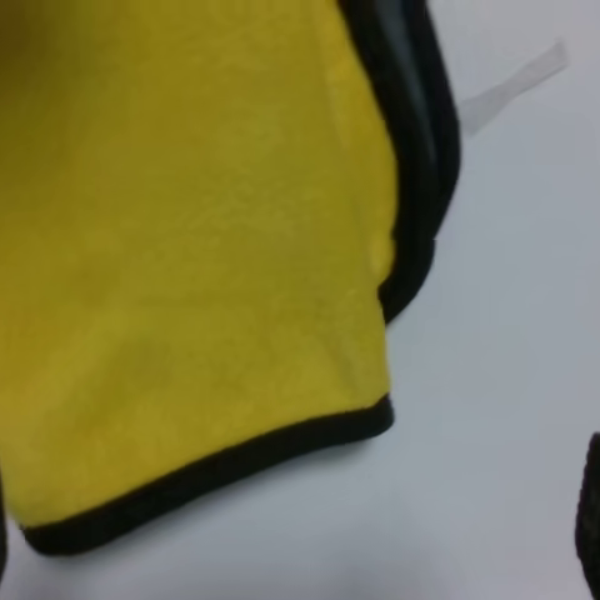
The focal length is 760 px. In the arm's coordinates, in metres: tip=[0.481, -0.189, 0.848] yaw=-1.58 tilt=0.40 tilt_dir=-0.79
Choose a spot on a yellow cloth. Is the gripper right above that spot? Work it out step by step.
Yellow cloth: at (130, 199)
Where the gripper would land: (167, 370)
Offset right in the picture ≈ -0.009 m
Offset up in the picture ≈ 0.046 m
Picture right, in the arm's axes = (cos(yaw), sin(yaw)) = (cos(-1.58), sin(-1.58)) = (-0.009, -1.000)
Picture up, in the arm's axes = (-sin(yaw), cos(yaw)) = (1.000, -0.009)
Move = offset right * picture right + offset up * picture up = -0.009 * (-0.009, -1.000) + 0.046 * (1.000, -0.009) = (0.046, 0.009) m
New position = tip + move = (0.481, -0.189) + (0.046, 0.009) = (0.527, -0.180) m
Length of the move = sqrt(0.046^2 + 0.009^2) = 0.047 m
Lined up (within 0.02 m)? 0.047 >= 0.02, so no
